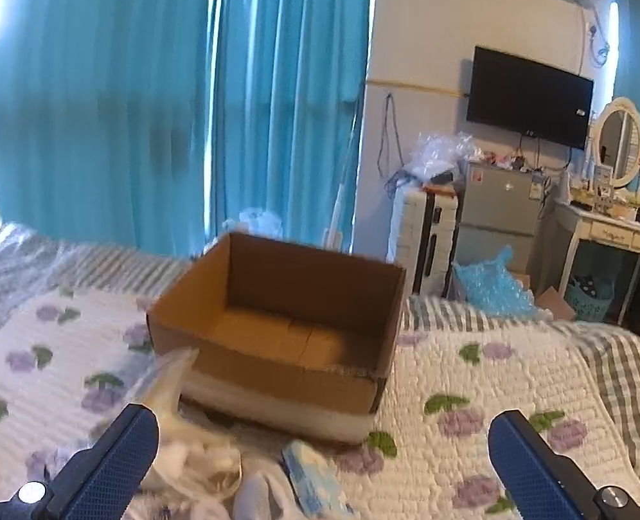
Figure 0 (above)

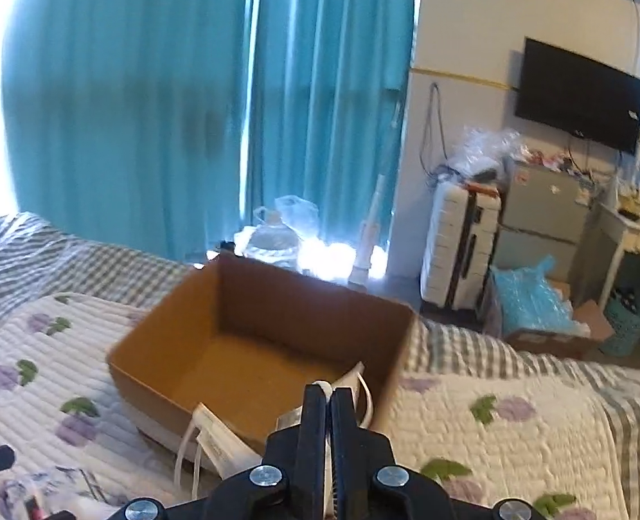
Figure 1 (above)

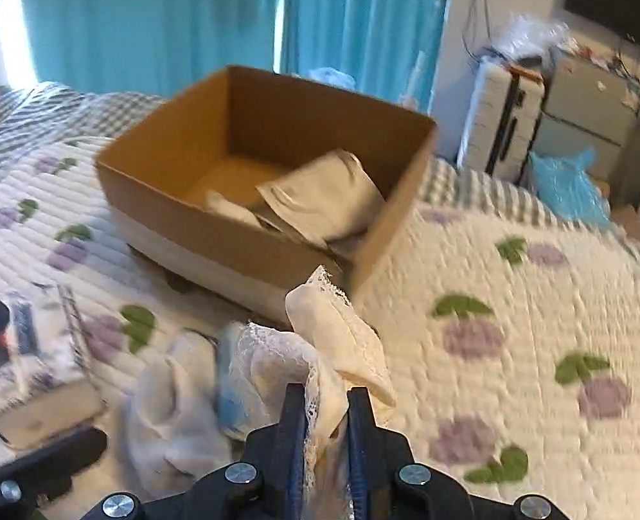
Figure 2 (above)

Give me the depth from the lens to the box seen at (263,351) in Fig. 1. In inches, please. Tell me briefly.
17.6 in, roughly.
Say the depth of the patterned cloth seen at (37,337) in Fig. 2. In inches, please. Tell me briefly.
Close to 8.4 in.
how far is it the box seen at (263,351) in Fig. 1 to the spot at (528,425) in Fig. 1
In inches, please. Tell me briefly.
Roughly 12.0 in in a straight line.
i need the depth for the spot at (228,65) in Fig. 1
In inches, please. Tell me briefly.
It's 75.5 in away.
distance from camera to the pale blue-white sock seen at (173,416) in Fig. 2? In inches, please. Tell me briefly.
Its depth is about 7.3 in.
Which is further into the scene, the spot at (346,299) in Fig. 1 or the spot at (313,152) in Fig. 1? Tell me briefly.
I'd go with the spot at (313,152) in Fig. 1.
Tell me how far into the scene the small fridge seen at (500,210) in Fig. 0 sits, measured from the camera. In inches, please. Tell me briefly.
Around 68.5 in.
